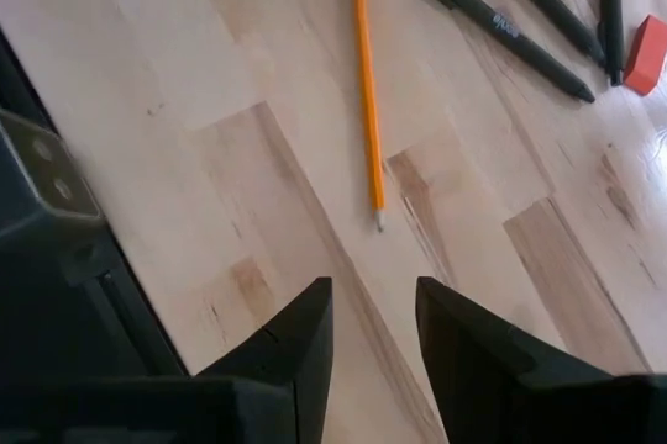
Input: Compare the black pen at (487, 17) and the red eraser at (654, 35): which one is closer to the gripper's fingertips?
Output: black pen
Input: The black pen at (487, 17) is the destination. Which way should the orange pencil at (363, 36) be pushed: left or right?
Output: right
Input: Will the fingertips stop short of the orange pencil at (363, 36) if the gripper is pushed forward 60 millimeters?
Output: Yes.
